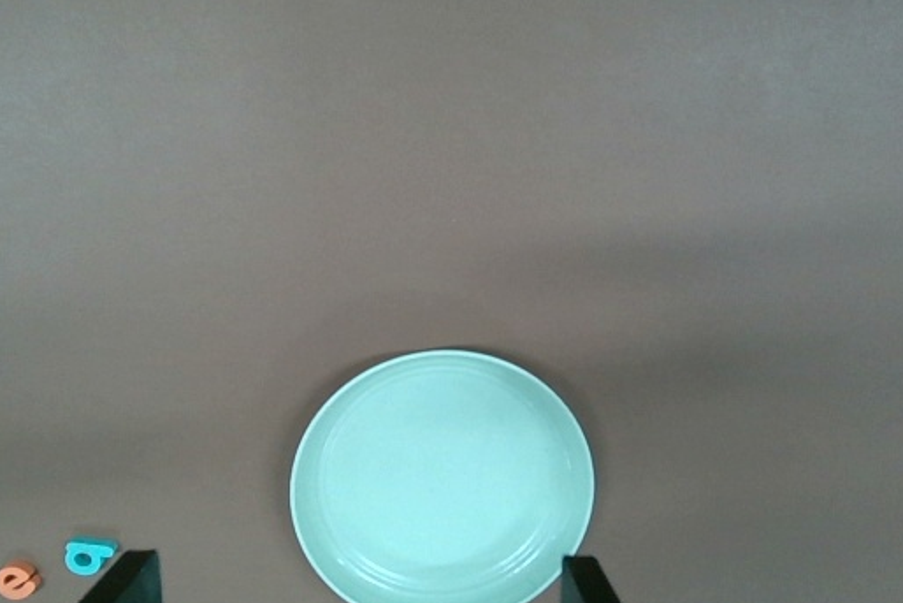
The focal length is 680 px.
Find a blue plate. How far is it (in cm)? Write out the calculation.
Position in the image: (445, 473)
Edges: (338, 593), (545, 385)
Apparent size = sqrt((545 - 338)**2 + (593 - 385)**2) = 293 px
True size ~ 19.8 cm
Depth = focal length * true size / apparent size = 680 * 19.8 / 293 = 46.0 cm
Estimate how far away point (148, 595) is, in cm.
14.3
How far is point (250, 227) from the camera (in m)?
0.42
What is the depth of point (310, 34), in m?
0.40
